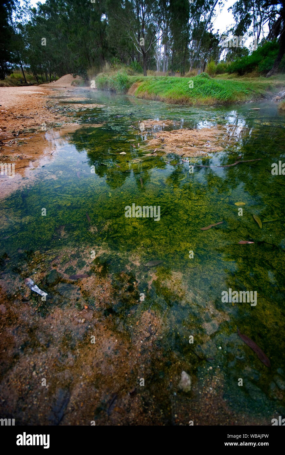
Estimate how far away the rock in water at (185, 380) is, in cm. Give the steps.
Edge pixels: (187, 374), (183, 391)
Actual span ~ 9.1 cm
Span in the image = sqrt((187 - 183)**2 + (391 - 374)**2) = 17 px
Focal length ~ 190 px
Distance = focal length * actual span / span in the image = 190 * 9.1 / 17 = 101.7 cm
